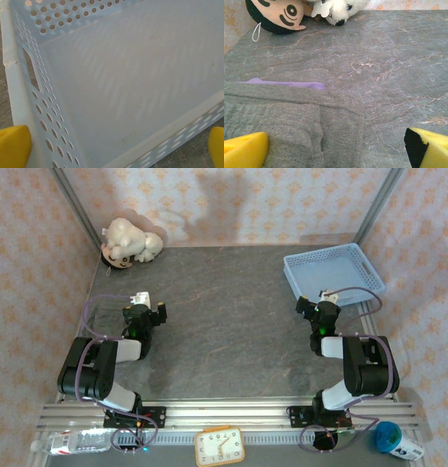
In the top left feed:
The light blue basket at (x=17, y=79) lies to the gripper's left.
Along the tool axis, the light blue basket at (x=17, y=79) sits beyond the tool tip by 43mm.
